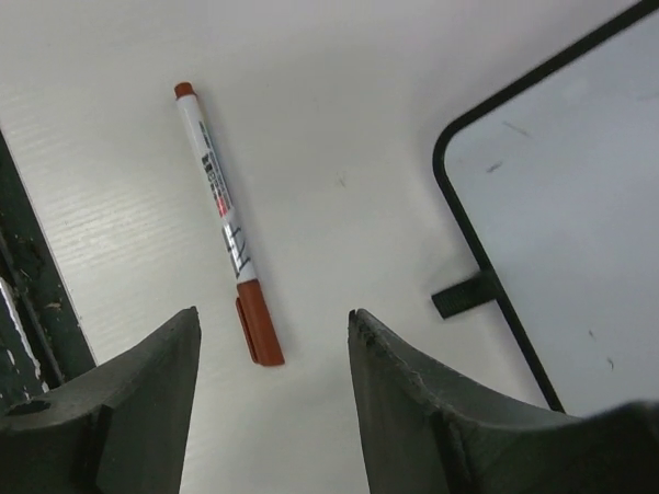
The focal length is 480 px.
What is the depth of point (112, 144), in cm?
22.9
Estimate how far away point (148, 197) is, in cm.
22.9
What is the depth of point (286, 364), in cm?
23.0
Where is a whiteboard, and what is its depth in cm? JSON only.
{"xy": [595, 174], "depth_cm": 17.7}
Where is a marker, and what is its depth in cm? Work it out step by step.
Pixel: (250, 301)
Edge pixels: (180, 83), (270, 365)
Size in pixels = sqrt((270 - 180)^2 + (365 - 83)^2) = 296 px
Real size: about 14.2 cm
Depth = focal length * real size / size in pixels = 480 * 14.2 / 296 = 23.0 cm
